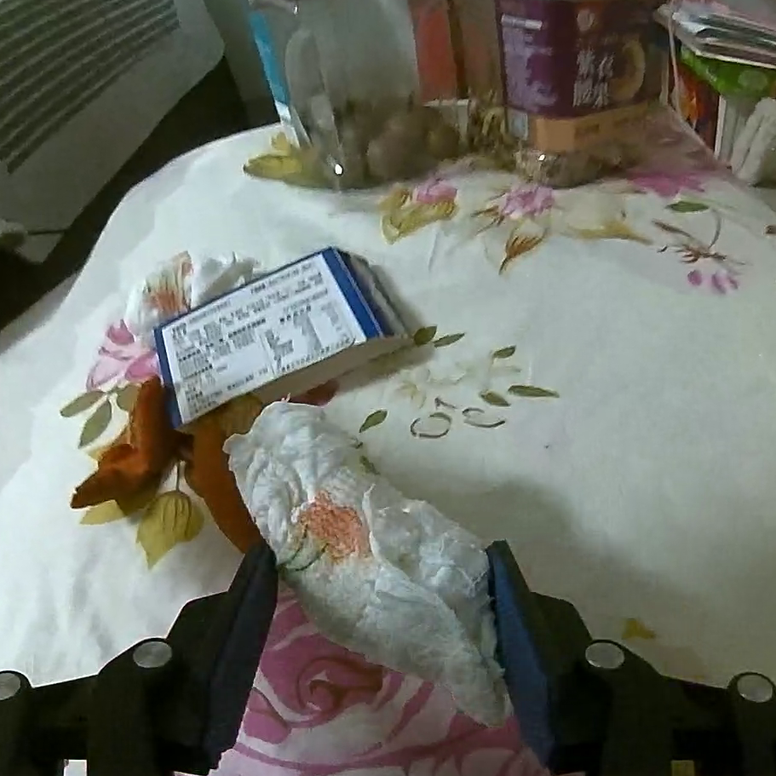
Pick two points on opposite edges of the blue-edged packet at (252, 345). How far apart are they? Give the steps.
Physical size ≈ 10.1 cm
Endpoints: (165, 383), (382, 289)
Size in pixels = √((382 - 165)² + (383 - 289)²) = 236 px
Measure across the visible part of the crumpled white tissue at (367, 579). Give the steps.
Physical size ≈ 3.5 cm
Endpoints: (323, 633), (429, 505)
Size in pixels = √((429 - 323)² + (633 - 505)²) = 166 px
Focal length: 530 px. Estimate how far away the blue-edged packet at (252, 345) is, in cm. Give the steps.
Depth = focal length · physical size / size in pixels = 530 · 10.1 / 236 = 22.7 cm
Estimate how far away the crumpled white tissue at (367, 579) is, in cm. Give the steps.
Depth = focal length · physical size / size in pixels = 530 · 3.5 / 166 = 11.2 cm
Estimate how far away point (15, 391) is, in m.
0.266
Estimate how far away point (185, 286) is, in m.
0.226
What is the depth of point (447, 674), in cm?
9.6
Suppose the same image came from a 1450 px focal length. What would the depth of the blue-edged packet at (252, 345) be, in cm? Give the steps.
Depth = focal length · physical size / size in pixels = 1450 · 10.1 / 236 = 62.1 cm
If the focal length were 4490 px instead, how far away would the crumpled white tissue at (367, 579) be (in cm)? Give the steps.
Depth = focal length · physical size / size in pixels = 4490 · 3.5 / 166 = 94.7 cm
